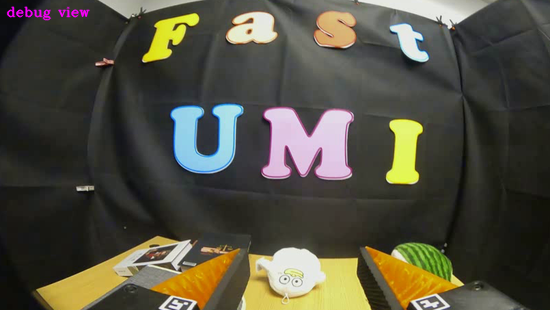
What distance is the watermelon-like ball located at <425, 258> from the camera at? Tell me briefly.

Roughly 42.5cm.

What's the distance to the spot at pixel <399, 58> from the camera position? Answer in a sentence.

The spot at pixel <399, 58> sits about 89.4cm away.

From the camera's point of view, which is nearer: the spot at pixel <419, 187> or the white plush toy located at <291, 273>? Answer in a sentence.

The white plush toy located at <291, 273> sits closer.

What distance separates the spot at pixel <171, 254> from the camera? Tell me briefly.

Close to 53.6cm.

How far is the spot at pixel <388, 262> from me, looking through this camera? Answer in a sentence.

I'd say 11.0cm.

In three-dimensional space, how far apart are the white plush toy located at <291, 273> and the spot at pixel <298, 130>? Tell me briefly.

Best guess: 60.5cm.

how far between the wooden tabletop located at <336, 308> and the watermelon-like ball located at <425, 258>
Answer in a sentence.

I get 27.6cm.

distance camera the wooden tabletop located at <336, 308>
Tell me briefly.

Close to 42.4cm.

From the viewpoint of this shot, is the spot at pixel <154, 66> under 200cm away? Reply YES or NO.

YES

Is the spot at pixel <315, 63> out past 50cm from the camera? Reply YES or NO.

YES

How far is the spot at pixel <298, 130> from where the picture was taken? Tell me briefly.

About 88.9cm from the camera.

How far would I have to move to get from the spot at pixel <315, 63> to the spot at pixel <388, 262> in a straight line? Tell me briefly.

Somewhere around 96.6cm.

